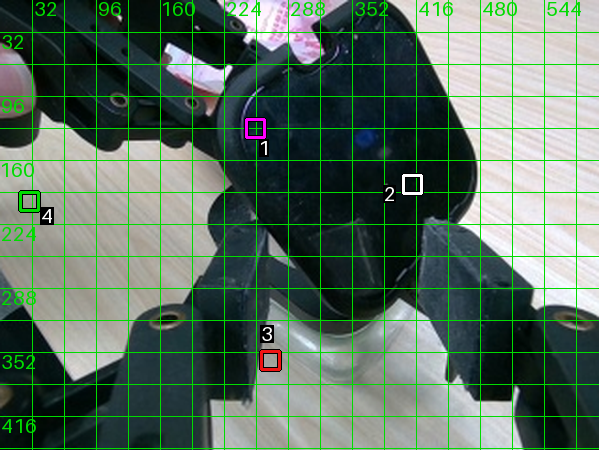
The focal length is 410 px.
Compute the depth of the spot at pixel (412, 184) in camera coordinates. 13.3 cm
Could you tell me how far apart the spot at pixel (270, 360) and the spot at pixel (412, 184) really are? 11.8 cm
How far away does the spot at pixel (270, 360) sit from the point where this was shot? 20.2 cm
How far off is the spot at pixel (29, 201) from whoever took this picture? 28.3 cm
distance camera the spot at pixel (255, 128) 9.8 cm
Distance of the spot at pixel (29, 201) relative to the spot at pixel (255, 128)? 25.5 cm
